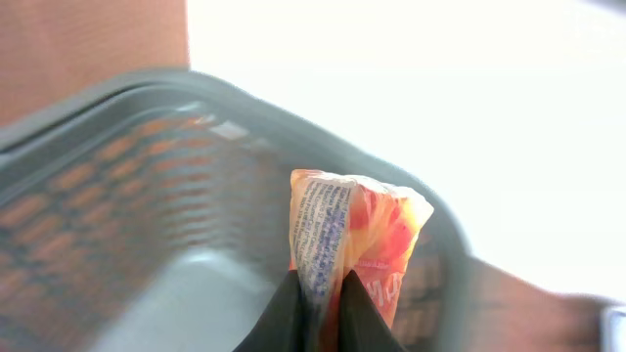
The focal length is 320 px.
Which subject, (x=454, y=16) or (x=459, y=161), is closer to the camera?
(x=454, y=16)

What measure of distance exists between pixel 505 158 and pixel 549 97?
97 millimetres

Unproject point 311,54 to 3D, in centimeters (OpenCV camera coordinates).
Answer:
(-0.5, -17.5, 45.4)

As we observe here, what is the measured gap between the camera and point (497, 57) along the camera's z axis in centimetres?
36.2

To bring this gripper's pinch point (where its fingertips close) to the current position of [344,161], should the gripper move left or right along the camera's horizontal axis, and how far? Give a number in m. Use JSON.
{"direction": "right", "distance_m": 0.025}

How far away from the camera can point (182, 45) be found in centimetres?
49.7

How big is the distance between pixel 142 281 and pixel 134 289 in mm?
12

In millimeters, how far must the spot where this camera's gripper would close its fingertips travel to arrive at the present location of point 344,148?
174

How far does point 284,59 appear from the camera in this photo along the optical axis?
0.477m

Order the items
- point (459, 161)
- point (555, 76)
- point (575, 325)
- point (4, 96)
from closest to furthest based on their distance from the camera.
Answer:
1. point (4, 96)
2. point (555, 76)
3. point (459, 161)
4. point (575, 325)

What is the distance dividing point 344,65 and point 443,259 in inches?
12.11

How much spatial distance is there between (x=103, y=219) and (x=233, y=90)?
0.160 m

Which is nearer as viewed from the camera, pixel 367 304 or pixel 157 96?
pixel 367 304

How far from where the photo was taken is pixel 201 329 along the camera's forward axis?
37.2 cm

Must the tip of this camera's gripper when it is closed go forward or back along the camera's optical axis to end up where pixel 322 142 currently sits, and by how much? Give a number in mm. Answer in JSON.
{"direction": "forward", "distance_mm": 166}

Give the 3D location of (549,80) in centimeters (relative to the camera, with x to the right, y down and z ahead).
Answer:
(26.5, -10.9, 35.6)

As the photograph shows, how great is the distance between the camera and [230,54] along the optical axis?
0.511 m

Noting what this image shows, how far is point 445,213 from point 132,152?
0.263m

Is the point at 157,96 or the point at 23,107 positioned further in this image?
the point at 23,107

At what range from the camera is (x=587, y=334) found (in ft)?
1.632

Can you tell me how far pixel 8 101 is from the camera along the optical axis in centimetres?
31.6

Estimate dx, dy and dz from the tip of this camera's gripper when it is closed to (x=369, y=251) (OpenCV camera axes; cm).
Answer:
(1.8, -0.9, 0.8)

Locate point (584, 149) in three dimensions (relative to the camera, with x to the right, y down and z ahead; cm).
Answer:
(33.1, -3.4, 38.6)

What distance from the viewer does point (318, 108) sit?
1.664ft

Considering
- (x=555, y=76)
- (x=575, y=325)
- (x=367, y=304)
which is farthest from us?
(x=575, y=325)

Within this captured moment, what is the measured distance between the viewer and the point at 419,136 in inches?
18.40

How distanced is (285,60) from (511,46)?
29.4 centimetres
